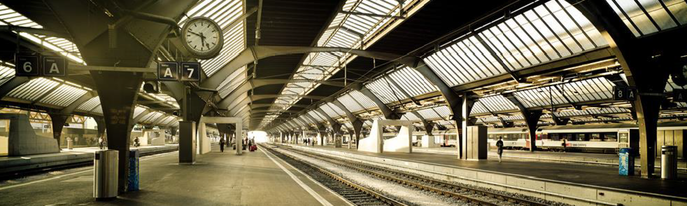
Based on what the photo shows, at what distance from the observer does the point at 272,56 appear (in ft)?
93.4

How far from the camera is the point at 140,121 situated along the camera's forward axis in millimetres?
59000

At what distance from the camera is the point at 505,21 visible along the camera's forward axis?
2052cm

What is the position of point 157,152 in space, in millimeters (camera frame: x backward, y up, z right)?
(-47750, -5651, -21358)

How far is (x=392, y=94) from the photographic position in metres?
41.2

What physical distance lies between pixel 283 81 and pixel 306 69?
2.42m

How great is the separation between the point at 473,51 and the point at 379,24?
6.78 m

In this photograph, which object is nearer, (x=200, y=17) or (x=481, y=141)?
(x=200, y=17)

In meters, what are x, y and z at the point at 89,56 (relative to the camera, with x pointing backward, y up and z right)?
(-10.24, 1.14, -6.28)

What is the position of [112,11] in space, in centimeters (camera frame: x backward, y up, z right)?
(-1001, 219, -556)

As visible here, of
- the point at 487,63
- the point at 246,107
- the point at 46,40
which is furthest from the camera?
the point at 246,107

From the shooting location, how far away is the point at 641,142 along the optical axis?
55.2 feet

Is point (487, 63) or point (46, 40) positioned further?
point (487, 63)

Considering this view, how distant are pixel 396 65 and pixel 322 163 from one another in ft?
32.7

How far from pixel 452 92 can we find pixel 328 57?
9686 millimetres

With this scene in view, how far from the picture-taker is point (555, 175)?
55.3 ft

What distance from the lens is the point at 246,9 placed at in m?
17.6

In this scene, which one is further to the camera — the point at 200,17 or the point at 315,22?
the point at 315,22

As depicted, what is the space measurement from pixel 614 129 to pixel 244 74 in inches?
1250

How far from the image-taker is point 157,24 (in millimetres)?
11602

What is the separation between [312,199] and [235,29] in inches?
508

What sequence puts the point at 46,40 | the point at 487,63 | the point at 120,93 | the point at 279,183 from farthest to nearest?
the point at 487,63
the point at 46,40
the point at 279,183
the point at 120,93

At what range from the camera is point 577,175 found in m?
17.1
